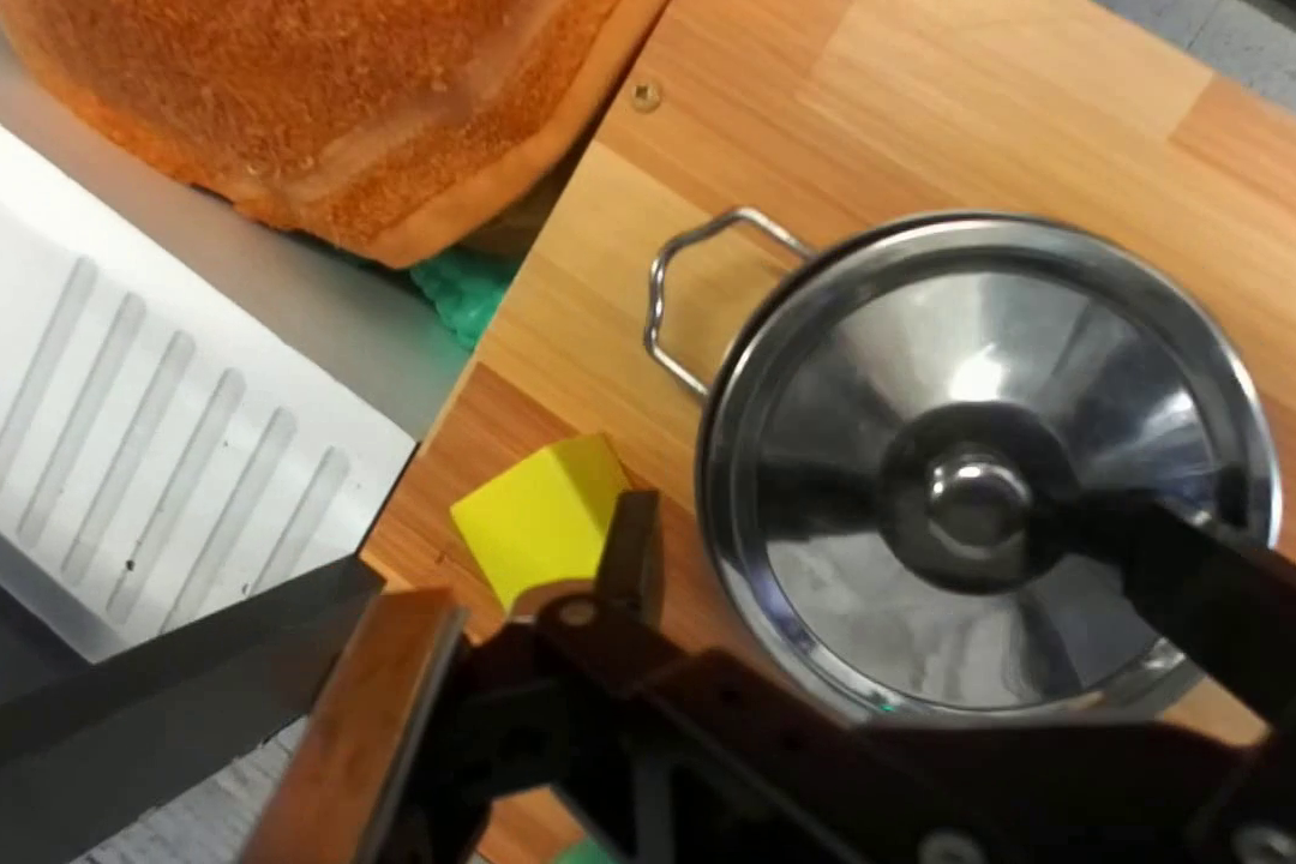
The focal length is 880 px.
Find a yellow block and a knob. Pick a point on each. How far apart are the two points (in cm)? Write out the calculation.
Yellow block: at (545, 509), depth ~ 18.6 cm
Knob: at (978, 502), depth ~ 17.1 cm
Gap across the image ~ 8.8 cm
Depth gap = 18.6 - 17.1 = 1.5 cm
Straight-line distance = sqrt(gap across the image**2 + depth gap**2) = sqrt(8.8**2 + 1.5**2) = 8.9 cm
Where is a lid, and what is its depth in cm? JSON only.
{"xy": [906, 359], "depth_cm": 17.0}
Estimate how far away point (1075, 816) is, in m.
0.08
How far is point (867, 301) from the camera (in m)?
0.17
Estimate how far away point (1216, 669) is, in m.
0.14
